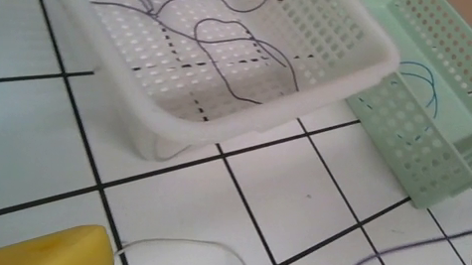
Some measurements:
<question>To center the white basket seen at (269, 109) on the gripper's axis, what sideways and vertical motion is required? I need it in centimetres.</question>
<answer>Left: 1.3 cm; down: 4.0 cm</answer>
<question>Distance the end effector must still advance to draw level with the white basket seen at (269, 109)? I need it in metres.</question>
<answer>0.147 m</answer>
